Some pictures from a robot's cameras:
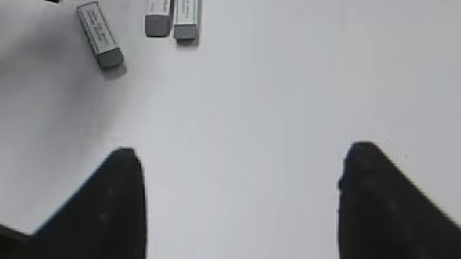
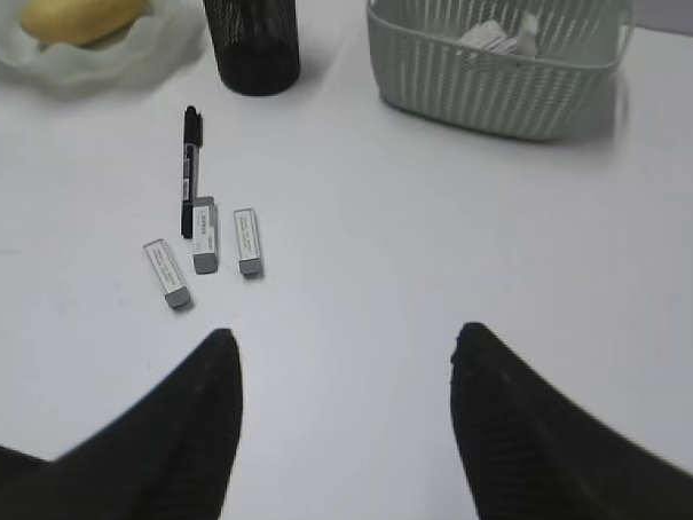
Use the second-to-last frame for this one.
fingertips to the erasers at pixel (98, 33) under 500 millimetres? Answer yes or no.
Yes.
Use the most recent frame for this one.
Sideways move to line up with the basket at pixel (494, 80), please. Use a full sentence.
For the fingers to line up with the basket at pixel (494, 80), the hand should shift 118 millimetres to the right.
